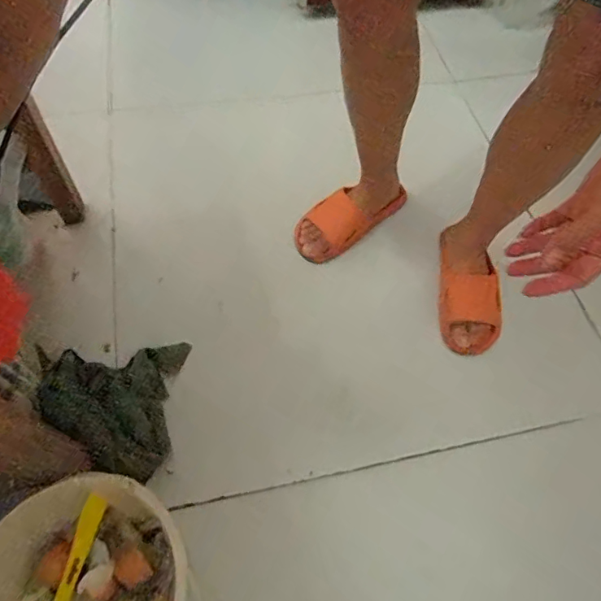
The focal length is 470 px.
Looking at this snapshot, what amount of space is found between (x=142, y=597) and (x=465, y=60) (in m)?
1.413

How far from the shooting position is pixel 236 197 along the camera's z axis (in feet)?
3.080

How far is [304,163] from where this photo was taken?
3.183 ft

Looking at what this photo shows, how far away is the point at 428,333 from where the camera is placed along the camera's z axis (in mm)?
888

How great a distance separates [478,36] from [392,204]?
2.430ft

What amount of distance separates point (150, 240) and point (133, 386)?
0.310 metres

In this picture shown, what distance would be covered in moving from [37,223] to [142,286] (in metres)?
0.207

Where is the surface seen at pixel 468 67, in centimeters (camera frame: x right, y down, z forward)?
(47.8, -66.1, 129.7)

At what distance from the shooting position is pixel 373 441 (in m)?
0.770

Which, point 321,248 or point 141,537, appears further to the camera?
point 321,248

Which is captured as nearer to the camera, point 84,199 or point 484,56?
point 84,199

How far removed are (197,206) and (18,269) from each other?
0.331 meters

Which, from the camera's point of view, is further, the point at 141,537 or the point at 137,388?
the point at 137,388

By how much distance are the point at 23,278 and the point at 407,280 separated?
700 millimetres

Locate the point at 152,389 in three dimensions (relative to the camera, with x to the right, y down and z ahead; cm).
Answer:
(-21.8, 12.9, 69.3)

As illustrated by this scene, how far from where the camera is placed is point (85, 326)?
0.754 meters

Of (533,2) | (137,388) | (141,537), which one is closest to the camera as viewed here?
(141,537)

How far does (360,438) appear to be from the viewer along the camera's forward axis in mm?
777

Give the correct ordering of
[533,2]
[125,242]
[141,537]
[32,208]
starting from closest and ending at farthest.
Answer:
[141,537] → [32,208] → [125,242] → [533,2]

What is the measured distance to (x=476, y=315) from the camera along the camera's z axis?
78.6 centimetres

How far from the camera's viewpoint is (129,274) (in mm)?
830

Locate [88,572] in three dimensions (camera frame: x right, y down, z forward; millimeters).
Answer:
(-234, 298, 529)

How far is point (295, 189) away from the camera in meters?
0.958
